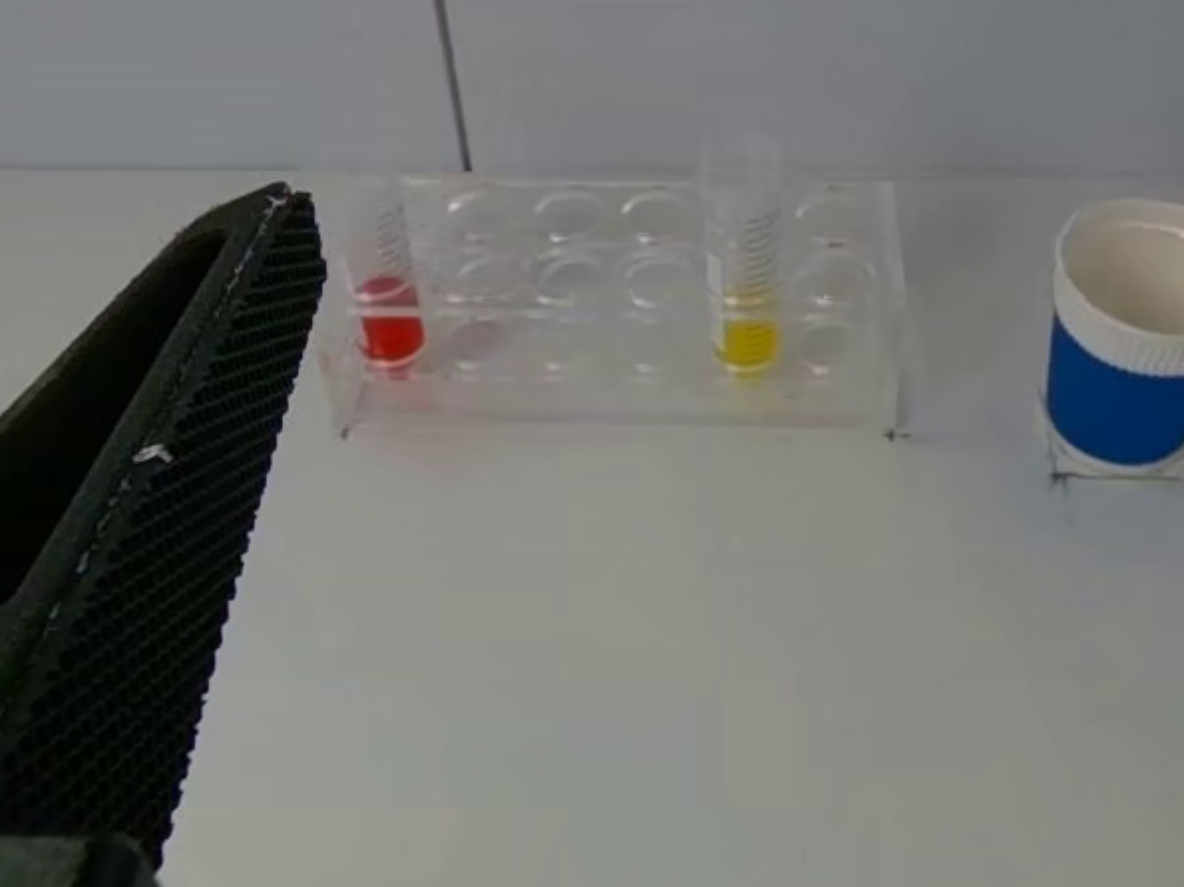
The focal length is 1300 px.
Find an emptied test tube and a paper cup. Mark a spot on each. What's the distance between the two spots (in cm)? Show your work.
Emptied test tube: at (737, 247), depth ≈ 48.2 cm
Paper cup: at (1161, 283), depth ≈ 49.2 cm
Offset across the image ≈ 16.2 cm
Depth offset = 49.2 - 48.2 = 1.0 cm
Total distance = sqrt(offset across the image^2 + depth offset^2) = sqrt(16.2^2 + 1.0^2) = 16.2 cm
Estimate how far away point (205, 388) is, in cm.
9.6
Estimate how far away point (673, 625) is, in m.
0.474
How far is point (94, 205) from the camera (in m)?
0.657
